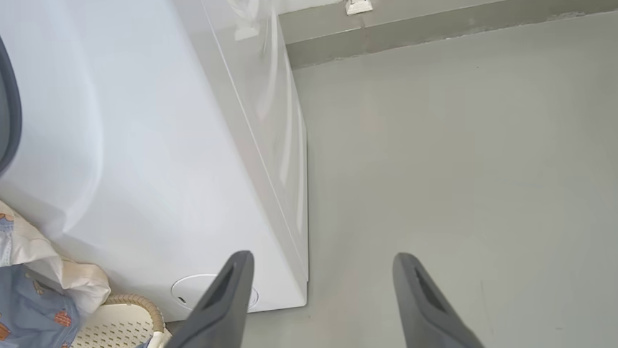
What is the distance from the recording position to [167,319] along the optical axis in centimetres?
47.8

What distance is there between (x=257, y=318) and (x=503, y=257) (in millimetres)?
342

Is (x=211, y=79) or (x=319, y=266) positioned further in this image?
(x=319, y=266)

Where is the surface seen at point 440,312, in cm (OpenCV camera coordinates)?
(3.1, 3.2, 8.2)

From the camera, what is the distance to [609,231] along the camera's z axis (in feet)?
1.51

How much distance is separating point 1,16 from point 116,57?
79 mm

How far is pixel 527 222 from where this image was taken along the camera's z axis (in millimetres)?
499

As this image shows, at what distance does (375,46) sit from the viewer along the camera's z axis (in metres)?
0.98

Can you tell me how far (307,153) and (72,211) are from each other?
1.492 feet

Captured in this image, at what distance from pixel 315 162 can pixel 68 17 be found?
0.51 meters

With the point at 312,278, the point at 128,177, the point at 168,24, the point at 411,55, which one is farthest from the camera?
the point at 411,55

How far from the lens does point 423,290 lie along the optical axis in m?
0.09

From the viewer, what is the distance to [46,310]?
366 millimetres

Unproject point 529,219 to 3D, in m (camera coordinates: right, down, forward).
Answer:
(0.313, 0.065, 0.501)

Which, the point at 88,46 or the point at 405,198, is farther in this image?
the point at 405,198

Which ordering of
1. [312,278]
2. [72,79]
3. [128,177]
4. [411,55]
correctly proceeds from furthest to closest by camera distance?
[411,55], [312,278], [128,177], [72,79]

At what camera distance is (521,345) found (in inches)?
15.10

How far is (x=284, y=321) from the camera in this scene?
18.54 inches

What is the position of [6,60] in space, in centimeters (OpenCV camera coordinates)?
(-21.4, -8.0, 25.7)

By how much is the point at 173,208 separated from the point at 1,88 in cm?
15.5

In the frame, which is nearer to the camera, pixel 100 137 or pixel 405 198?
pixel 100 137

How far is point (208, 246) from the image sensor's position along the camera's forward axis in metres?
0.37

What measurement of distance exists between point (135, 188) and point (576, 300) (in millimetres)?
495
